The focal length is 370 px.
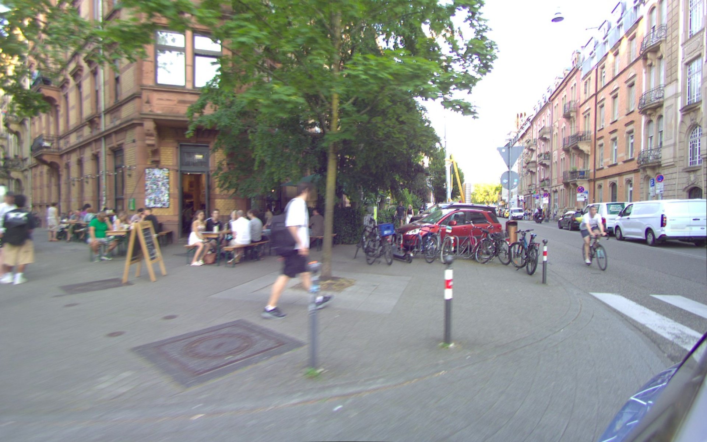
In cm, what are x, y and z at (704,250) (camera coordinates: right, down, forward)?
(1279, 118, 1315)

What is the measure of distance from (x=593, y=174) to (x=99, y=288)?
3907 centimetres

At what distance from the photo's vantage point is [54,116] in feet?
73.7

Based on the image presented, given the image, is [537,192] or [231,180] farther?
[537,192]

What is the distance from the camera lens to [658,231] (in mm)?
15367

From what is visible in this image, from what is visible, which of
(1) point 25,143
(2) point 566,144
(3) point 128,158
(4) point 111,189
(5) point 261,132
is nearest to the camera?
(5) point 261,132

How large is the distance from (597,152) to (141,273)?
37.6 meters

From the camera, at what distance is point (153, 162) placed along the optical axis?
44.3 feet

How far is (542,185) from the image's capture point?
52.0 metres

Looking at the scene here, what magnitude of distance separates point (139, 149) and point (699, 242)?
23.4 metres

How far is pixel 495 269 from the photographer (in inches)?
362

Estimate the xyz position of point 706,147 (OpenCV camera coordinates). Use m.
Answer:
(17.84, -3.35, 18.23)

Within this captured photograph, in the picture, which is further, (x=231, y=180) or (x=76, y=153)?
(x=76, y=153)

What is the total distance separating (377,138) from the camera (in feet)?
30.3

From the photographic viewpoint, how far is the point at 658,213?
15.6 m

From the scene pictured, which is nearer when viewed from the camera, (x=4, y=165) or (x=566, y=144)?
(x=4, y=165)

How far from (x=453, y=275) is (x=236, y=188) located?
24.3ft

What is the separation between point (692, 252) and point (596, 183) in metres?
23.4

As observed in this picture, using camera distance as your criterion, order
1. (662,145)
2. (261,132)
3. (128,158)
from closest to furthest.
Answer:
(261,132), (128,158), (662,145)

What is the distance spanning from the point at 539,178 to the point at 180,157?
186 ft

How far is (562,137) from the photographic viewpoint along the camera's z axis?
4493 cm

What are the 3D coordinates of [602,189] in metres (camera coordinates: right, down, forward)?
(22.59, -2.35, 32.47)

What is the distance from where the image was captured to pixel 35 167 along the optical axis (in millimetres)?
26700
